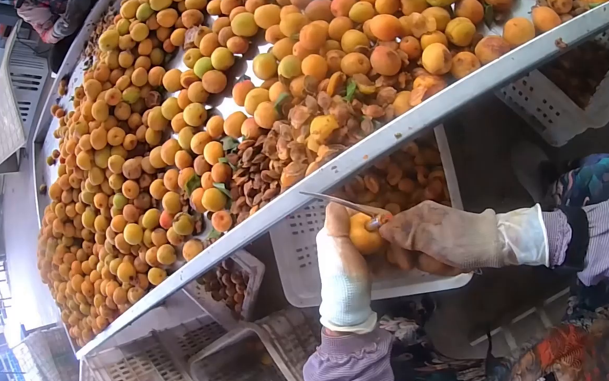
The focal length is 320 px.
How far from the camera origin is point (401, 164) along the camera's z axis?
2.351ft

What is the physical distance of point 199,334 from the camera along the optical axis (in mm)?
965

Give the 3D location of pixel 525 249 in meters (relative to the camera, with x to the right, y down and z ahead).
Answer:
(0.189, 0.048, 0.226)

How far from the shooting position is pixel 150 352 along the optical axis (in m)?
0.834

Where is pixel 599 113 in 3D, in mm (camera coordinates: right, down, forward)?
(474, -142, 349)

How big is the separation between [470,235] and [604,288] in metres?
0.219

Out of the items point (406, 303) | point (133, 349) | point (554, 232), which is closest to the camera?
point (554, 232)

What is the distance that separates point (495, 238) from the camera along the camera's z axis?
239mm

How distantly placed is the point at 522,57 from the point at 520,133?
1.494ft

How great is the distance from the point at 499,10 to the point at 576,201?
256 mm

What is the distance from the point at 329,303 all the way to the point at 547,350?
25.9 centimetres

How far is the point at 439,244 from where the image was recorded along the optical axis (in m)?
0.254

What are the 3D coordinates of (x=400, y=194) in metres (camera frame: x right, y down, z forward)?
(0.206, 0.008, 0.670)

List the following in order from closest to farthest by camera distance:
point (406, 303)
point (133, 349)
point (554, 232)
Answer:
point (554, 232) < point (406, 303) < point (133, 349)

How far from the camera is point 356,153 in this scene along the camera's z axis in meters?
0.356

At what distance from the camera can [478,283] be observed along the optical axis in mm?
674

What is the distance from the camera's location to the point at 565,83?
1.642 feet

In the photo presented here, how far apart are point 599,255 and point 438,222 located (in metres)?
0.158

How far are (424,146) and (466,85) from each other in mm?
406

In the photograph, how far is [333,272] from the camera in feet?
0.967

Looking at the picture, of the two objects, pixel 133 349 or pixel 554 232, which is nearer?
pixel 554 232
